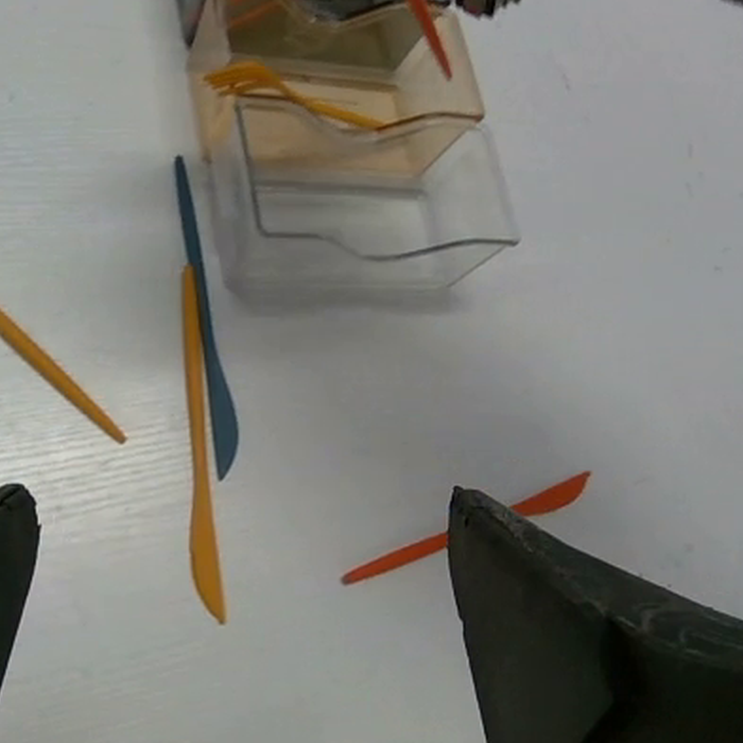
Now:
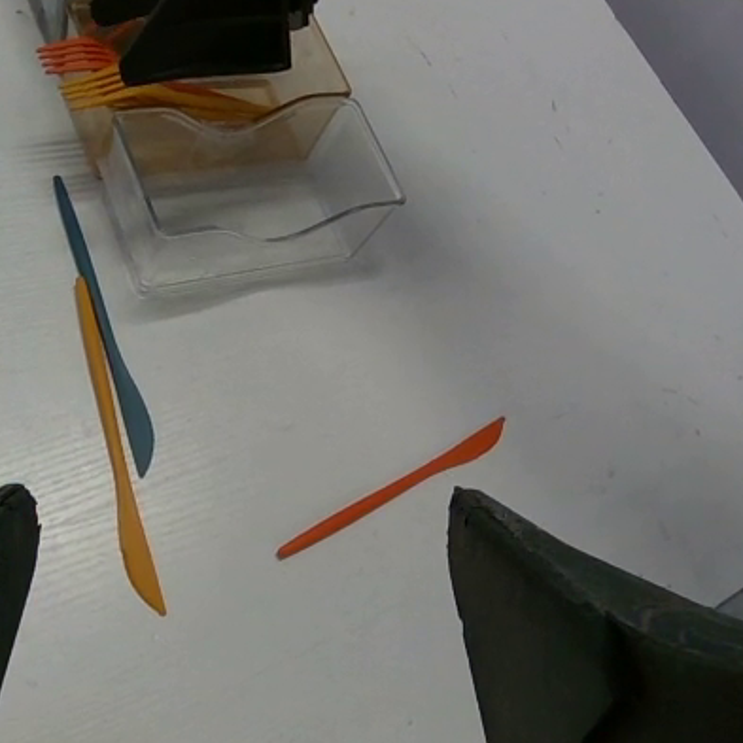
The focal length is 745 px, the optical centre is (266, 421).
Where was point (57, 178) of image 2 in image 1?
[179, 158]
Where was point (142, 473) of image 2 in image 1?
[222, 475]
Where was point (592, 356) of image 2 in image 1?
[688, 421]
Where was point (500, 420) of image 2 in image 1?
[584, 475]
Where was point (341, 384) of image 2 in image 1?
[430, 413]
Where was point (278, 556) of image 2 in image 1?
[343, 581]
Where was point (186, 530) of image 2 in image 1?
[256, 540]
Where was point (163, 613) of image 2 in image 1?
[222, 621]
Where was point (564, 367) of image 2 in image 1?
[658, 429]
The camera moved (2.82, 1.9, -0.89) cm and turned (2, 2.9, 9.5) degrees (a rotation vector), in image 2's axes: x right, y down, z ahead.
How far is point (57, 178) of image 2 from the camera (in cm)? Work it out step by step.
Same point in image 1: (179, 158)
Lens distortion: small
Without the rotation = (179, 158) rotated by (-2, -2.9, -9.5) degrees = (102, 206)
Disparity in x = 102 - 57 = 45 px
Pixels from centre = 102 - 266 = -164 px
Depth = (focal length * move right - pixels from centre * move ahead) / disparity = (745 * 2.82 - (-164) * (-0.89)) / 45 = (2100.9 - 145.96) / 45 = 1954.94 / 45 = 43.4 cm
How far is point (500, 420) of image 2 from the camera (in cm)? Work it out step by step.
Same point in image 1: (584, 475)
Lens distortion: small
Without the rotation = (584, 475) rotated by (-2, -2.9, -9.5) degrees = (548, 450)
Disparity in x = 548 - 500 = 48 px
Pixels from centre = 548 - 266 = 282 px
Depth = (focal length * move right - pixels from centre * move ahead) / disparity = (745 * 2.82 - 282 * (-0.89)) / 48 = (2100.9 - (-250.98)) / 48 = 2351.88 / 48 = 49.0 cm
